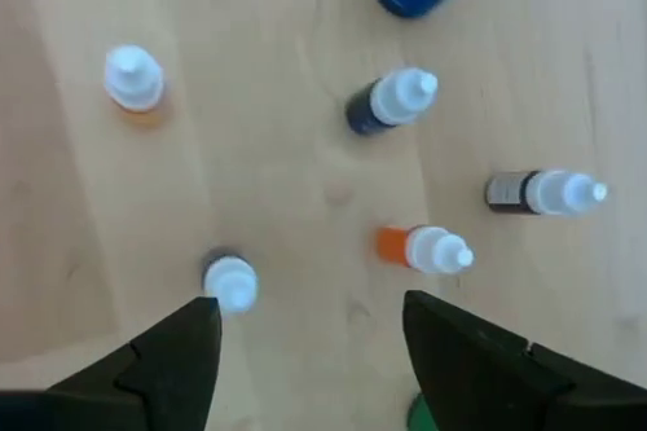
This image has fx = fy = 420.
Question: Planning a pinch grasp on the small whitish food coloring bottle @ (544, 192): how wide is it? Roughly is fine. Spell it out.
Answer: Eighteen millimetres

